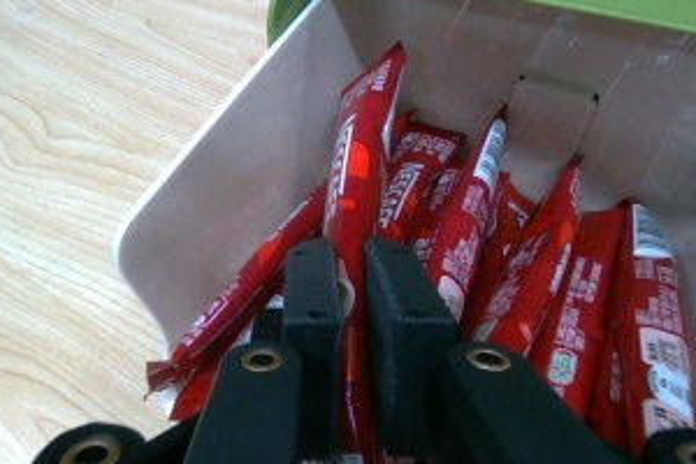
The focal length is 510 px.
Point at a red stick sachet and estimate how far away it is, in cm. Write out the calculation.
Location: (458, 242)
Edge pixels: (446, 204), (489, 217)
Size in pixels = sqrt((489 - 446)^2 + (217 - 204)^2) = 45 px
Real size ≈ 1.3 cm
Distance from the camera = focal length * real size / size in pixels = 510 * 1.3 / 45 = 14.7 cm
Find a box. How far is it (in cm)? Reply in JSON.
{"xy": [653, 98], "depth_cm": 15.2}
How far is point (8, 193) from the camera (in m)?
0.275
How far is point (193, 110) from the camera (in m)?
0.292
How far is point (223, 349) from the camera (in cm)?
13.8
